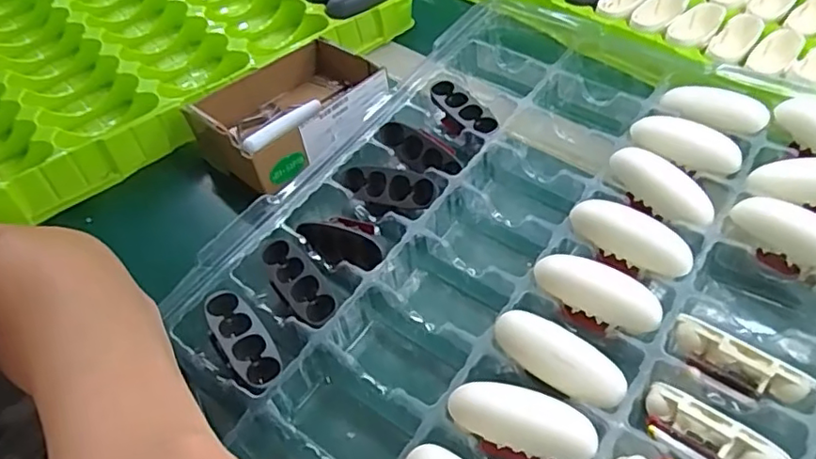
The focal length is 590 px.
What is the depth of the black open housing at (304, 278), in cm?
32.6
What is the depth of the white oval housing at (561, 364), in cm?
28.3
